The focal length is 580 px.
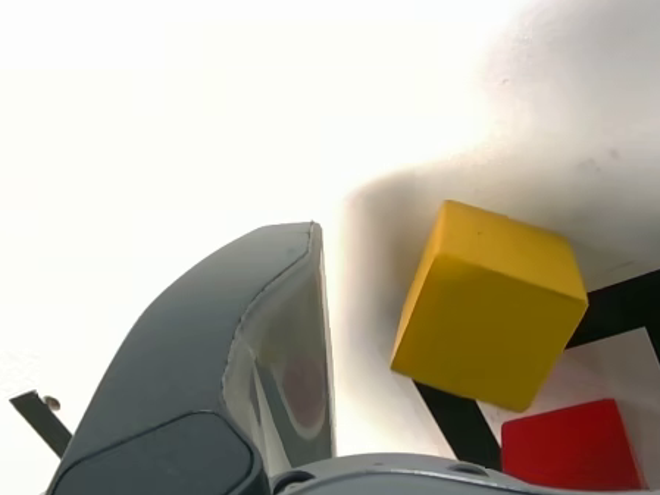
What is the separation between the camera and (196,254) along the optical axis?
0.691ft

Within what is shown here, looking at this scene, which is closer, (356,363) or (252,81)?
(252,81)

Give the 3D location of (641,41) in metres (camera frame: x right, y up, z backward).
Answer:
(0.080, 0.053, -0.152)

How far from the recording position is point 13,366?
0.260 metres

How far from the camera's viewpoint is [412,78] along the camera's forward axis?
0.168m

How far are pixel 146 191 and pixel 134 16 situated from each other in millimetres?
57

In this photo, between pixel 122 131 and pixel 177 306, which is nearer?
pixel 177 306

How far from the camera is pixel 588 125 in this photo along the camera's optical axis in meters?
0.163

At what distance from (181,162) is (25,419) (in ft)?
0.561

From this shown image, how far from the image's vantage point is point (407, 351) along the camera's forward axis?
16.1 centimetres

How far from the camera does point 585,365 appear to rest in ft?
0.635

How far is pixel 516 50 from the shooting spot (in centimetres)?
15.9

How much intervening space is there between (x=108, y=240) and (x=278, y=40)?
10.1cm

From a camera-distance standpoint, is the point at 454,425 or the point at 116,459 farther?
the point at 454,425

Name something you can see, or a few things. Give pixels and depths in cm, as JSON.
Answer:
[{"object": "red cube", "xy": [571, 445], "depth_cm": 18.7}, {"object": "yellow cube", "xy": [490, 301], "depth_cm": 14.9}]

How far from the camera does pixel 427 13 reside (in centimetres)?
16.0

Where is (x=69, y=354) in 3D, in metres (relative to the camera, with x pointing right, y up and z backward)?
(-0.115, -0.048, -0.249)

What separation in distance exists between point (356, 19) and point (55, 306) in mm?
169
